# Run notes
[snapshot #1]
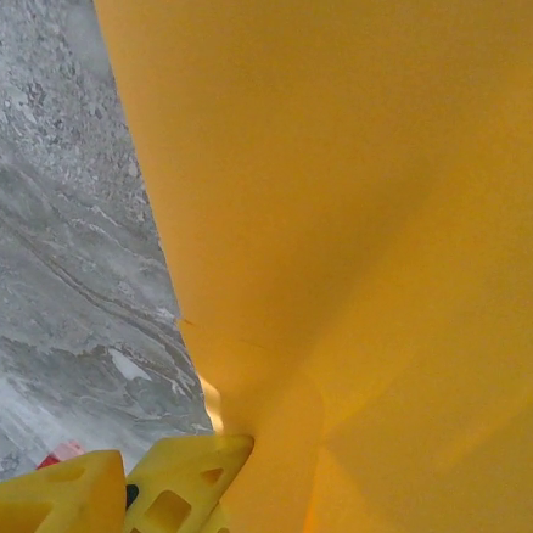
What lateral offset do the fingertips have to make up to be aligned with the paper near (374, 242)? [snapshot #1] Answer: 2.5 centimetres to the right
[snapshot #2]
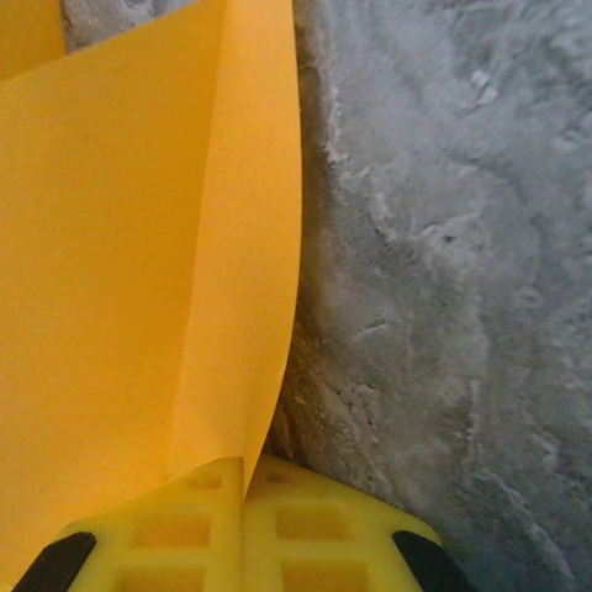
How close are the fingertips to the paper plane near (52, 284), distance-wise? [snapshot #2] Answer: 5.1 centimetres
